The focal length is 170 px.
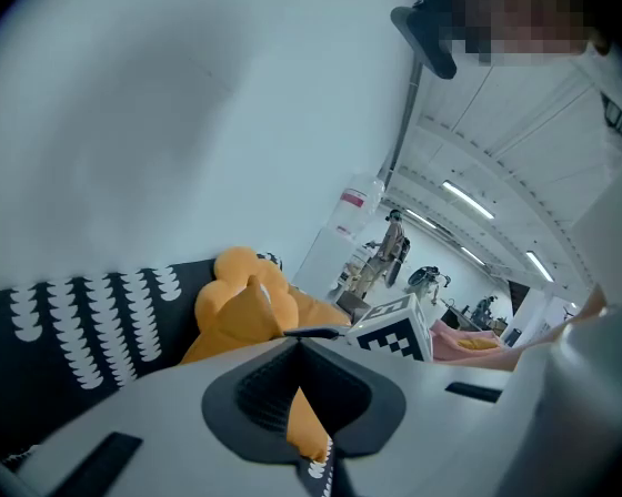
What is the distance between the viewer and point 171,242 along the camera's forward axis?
282 millimetres

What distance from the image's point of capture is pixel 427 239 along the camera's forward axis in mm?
5310

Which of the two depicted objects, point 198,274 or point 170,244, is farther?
point 198,274

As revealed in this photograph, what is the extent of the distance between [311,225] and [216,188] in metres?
0.733

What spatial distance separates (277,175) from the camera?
19.37 inches

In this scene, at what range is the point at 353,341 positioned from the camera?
144 millimetres

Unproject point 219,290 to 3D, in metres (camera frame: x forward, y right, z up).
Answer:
(0.344, -0.209, -0.095)

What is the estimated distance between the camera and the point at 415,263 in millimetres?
5449

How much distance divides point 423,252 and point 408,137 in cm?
438.4

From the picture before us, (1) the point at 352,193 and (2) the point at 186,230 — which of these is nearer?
(2) the point at 186,230

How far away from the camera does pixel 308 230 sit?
101.7cm

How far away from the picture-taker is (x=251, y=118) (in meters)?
0.298

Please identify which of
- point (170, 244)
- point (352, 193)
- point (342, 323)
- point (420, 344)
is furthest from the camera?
point (352, 193)

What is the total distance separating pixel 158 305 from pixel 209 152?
12.30 inches

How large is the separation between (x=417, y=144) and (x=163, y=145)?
3.593 metres

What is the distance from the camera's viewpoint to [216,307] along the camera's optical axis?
32.3 centimetres

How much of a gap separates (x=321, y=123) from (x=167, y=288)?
2.238 feet

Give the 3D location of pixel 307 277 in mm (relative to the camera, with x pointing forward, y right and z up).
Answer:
(1285, -29, -230)

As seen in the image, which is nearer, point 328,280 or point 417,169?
point 328,280

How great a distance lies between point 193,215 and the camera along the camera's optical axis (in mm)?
307

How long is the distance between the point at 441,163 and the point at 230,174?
146.64 inches

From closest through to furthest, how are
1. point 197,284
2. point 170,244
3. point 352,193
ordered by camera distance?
point 170,244 → point 197,284 → point 352,193

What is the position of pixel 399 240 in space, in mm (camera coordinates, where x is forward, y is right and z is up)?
(2501, 1398, 138)
